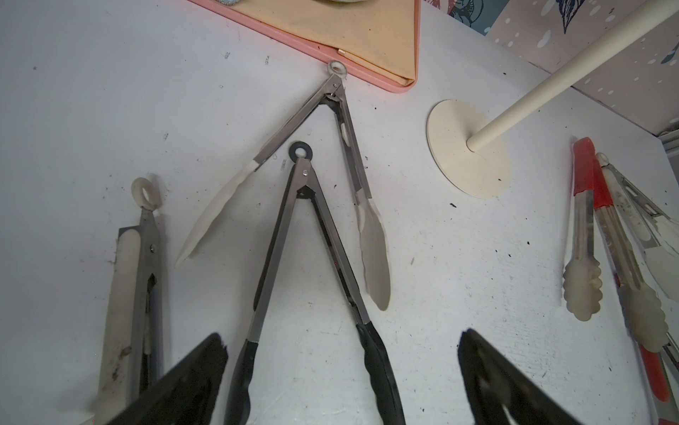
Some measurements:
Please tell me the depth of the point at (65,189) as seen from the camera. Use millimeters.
167
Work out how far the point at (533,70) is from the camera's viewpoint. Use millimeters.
458
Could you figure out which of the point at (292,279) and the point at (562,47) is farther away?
point at (562,47)
